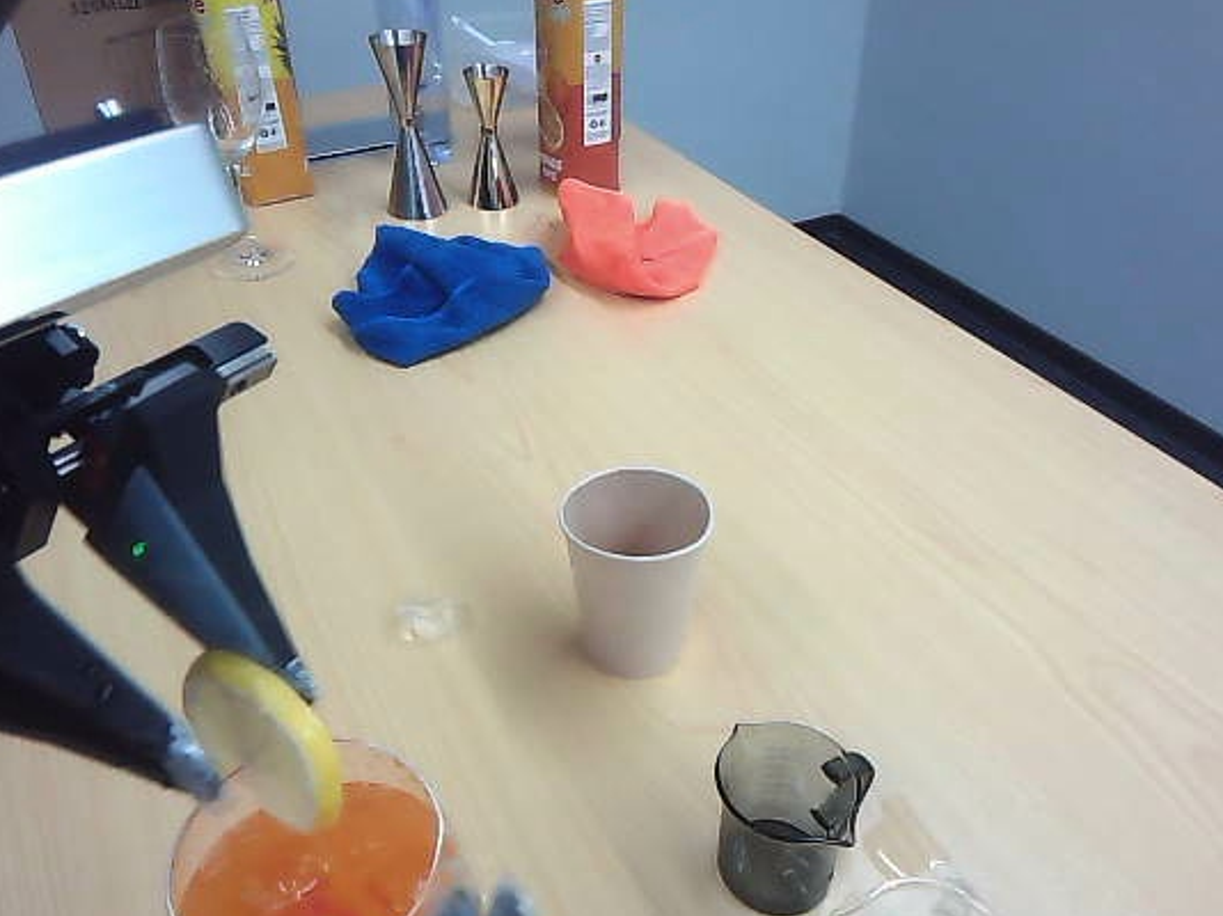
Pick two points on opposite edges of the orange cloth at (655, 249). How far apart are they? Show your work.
True size: about 13.4 cm
Opposite edges: (564, 230), (712, 261)
Size in the image = sqrt((712 - 564)^2 + (261 - 230)^2) = 151 px
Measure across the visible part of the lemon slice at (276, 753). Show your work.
True size: about 5.2 cm
Opposite edges: (195, 660), (333, 818)
Size in the image = sqrt((333 - 195)^2 + (818 - 660)^2) = 210 px
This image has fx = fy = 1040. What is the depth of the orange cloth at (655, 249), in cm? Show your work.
Depth = focal length * true size / size in the image = 1040 * 13.4 / 151 = 92.3 cm
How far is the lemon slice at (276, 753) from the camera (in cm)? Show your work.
Depth = focal length * true size / size in the image = 1040 * 5.2 / 210 = 25.8 cm
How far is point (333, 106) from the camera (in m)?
1.276
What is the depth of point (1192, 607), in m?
0.586
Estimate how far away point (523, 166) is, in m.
1.133
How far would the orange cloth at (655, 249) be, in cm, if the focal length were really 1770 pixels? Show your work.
Depth = focal length * true size / size in the image = 1770 * 13.4 / 151 = 157.1 cm
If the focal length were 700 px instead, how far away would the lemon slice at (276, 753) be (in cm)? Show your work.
Depth = focal length * true size / size in the image = 700 * 5.2 / 210 = 17.3 cm
